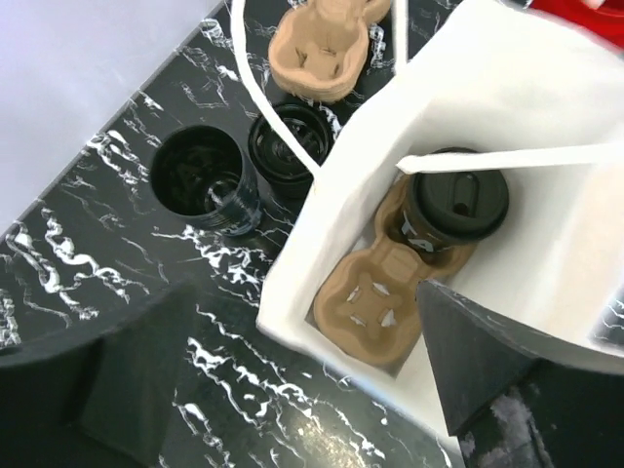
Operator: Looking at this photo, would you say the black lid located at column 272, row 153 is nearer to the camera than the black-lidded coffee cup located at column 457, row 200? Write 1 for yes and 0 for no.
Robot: 0
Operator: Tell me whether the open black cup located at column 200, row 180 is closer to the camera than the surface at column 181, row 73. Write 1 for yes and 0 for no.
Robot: 1
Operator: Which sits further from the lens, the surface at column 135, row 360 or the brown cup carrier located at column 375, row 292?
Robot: The brown cup carrier located at column 375, row 292 lies farther out.
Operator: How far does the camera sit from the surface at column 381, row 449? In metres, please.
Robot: It's about 0.402 metres away.
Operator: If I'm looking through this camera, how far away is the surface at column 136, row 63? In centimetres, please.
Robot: Its depth is about 48.8 centimetres.
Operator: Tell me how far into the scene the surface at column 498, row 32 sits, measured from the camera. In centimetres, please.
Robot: The surface at column 498, row 32 sits about 20.7 centimetres away.
